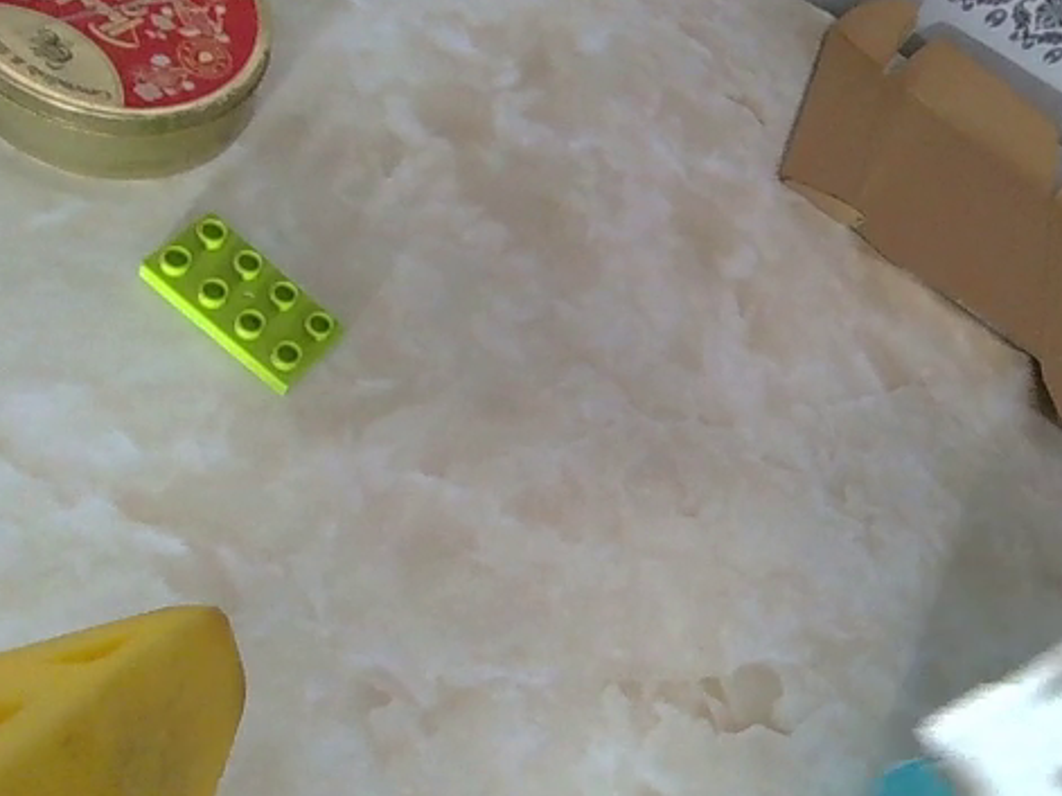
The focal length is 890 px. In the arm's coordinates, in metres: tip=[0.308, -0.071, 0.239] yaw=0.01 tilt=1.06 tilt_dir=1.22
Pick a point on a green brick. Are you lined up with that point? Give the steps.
Green brick: pixel (242, 301)
Where the gripper would land if lowered vertically: (258, 753)
Offset right in the image ~ -0.037 m
Offset up in the image ~ 0.139 m
Image right, in the arm's axes = (cos(yaw), sin(yaw)) = (cos(0.01), sin(0.01)) = (1.000, 0.010)
Image up, in the arm's axes = (-sin(yaw), cos(yaw)) = (-0.010, 1.000)
Move = offset right * image right + offset up * image up = -0.037 * (1.000, 0.010) + 0.139 * (-0.010, 1.000) = (-0.038, 0.139) m
Goal = tip + move = (0.308, -0.071) + (-0.038, 0.139) = (0.270, 0.068) m
Length of the move = sqrt((-0.038)**2 + 0.139**2) = 0.144 m
Lined up (within 0.02 m)? 0.144 >= 0.02, so no
